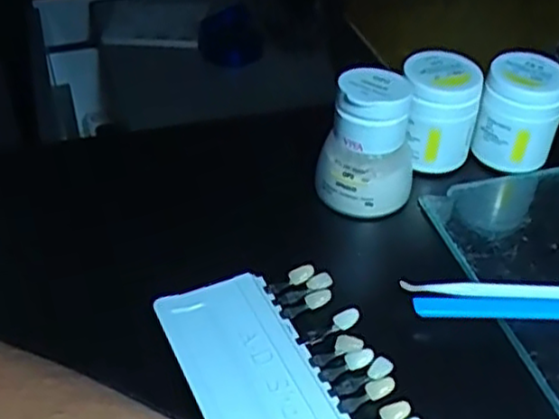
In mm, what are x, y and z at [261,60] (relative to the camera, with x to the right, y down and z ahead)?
(-20, -165, 803)

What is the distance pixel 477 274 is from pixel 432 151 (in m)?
0.081

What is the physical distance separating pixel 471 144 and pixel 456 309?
0.112 meters

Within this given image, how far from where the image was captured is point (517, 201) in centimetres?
40.6

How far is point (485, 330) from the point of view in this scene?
12.10 inches

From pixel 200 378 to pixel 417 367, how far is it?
8.8cm

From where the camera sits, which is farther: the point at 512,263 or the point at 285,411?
the point at 512,263

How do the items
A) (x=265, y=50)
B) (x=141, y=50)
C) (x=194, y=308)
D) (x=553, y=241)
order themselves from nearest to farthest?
(x=194, y=308) < (x=553, y=241) < (x=265, y=50) < (x=141, y=50)

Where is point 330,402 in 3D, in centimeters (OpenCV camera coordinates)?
(2.0, 7.6, 28.2)

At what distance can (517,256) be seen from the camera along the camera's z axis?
34.1cm

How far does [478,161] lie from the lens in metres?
0.396

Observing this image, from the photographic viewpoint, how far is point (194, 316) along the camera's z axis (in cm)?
31.2

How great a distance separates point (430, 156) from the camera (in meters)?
0.379

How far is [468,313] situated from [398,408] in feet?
0.193

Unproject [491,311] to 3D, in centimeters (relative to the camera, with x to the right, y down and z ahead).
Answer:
(9.3, 4.5, 31.2)

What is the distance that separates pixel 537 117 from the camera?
367mm

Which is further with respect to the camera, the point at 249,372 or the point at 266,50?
the point at 266,50

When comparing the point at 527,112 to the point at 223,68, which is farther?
the point at 223,68

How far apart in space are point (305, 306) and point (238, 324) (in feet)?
0.104

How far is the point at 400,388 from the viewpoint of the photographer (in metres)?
0.282

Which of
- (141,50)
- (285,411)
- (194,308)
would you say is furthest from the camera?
(141,50)

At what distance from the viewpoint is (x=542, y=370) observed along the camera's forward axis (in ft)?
0.960
